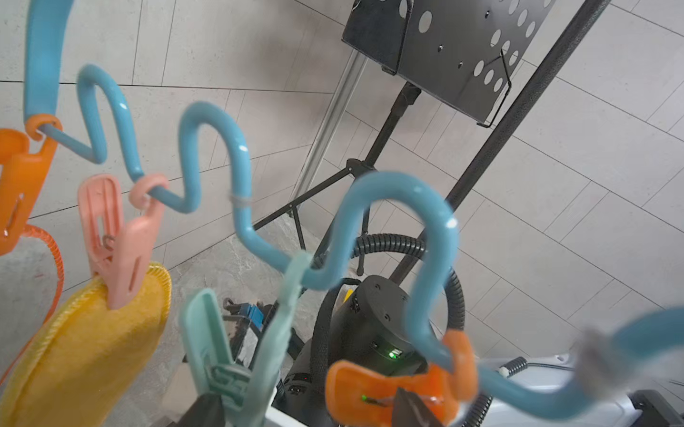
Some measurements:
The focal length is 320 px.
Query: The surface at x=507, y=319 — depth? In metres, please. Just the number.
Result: 0.844
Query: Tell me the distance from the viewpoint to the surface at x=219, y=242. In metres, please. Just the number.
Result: 0.668
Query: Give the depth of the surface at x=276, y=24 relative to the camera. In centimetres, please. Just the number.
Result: 46.3
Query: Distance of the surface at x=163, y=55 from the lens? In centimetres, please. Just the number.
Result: 33.0
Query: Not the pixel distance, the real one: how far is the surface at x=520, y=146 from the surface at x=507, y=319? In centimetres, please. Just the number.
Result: 40.3
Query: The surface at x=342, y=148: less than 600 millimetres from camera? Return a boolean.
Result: false
